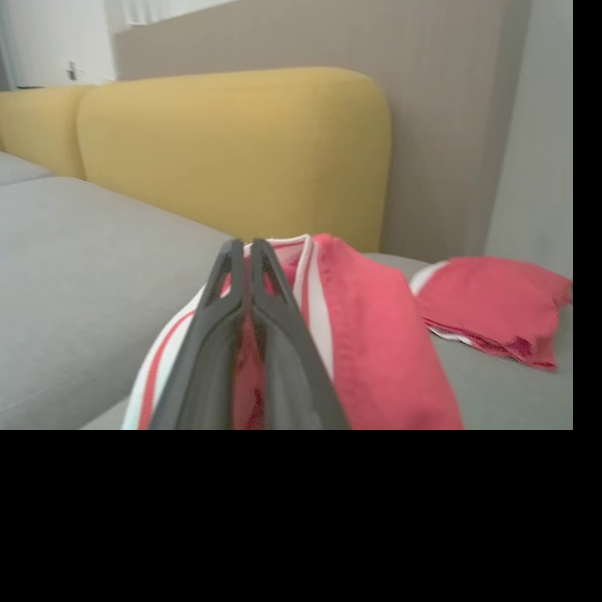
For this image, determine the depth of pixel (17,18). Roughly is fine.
Around 2.24 m
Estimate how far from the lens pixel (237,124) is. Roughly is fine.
Around 0.76 m
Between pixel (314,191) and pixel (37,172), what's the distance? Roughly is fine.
Around 1.25 m
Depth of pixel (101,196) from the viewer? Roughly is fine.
Around 1.00 m
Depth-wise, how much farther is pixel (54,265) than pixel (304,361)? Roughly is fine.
Around 0.53 m
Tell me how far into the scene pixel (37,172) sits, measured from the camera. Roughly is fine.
Around 1.34 m
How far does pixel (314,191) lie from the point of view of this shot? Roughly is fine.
Around 0.70 m
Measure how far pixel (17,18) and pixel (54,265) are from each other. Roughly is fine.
Around 2.62 m
